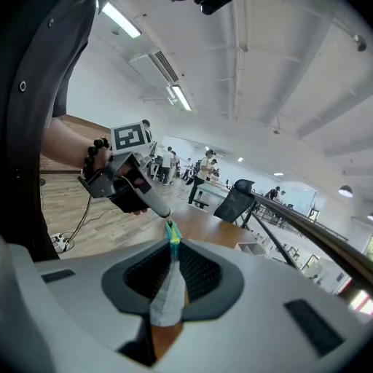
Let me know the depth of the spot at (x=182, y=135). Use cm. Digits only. 445.2
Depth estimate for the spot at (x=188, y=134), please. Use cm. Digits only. 437.7
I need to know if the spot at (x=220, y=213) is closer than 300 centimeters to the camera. Yes.
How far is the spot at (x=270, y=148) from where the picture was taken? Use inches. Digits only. 134.3
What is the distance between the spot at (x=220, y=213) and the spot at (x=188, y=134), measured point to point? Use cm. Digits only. 391.3
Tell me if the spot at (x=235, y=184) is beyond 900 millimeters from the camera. Yes.
